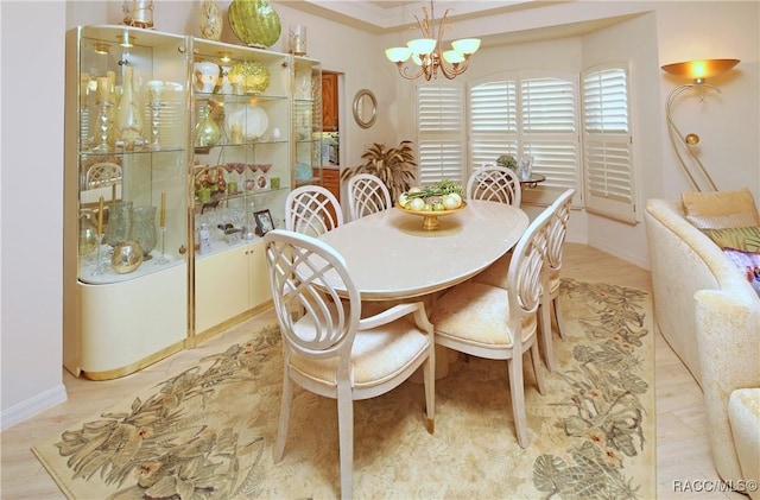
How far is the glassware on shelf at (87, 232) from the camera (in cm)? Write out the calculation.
Edges: (87, 213), (87, 257)
Actual size ≈ 26.3 cm
Size in the image = 257 − 213 = 44 px
Focal length ≈ 440 px
Depth = focal length × actual size / size in the image = 440 × 26.3 / 44 = 263.0 cm
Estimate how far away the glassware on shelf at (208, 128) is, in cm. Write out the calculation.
Edges: (206, 105), (209, 147)
Actual size ≈ 30.5 cm
Size in the image = √((209 − 206)² + (147 − 105)²) = 42 px
Depth = focal length × actual size / size in the image = 440 × 30.5 / 42 = 319.5 cm
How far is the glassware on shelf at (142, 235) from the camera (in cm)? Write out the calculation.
Edges: (145, 205), (145, 259)
Actual size ≈ 34.9 cm
Size in the image = 259 − 205 = 54 px
Depth = focal length × actual size / size in the image = 440 × 34.9 / 54 = 284.4 cm
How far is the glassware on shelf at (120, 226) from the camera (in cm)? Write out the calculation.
Edges: (118, 201), (114, 246)
Actual size ≈ 27.8 cm
Size in the image = √((118 − 114)² + (246 − 201)²) = 45 px
Depth = focal length × actual size / size in the image = 440 × 27.8 / 45 = 271.8 cm
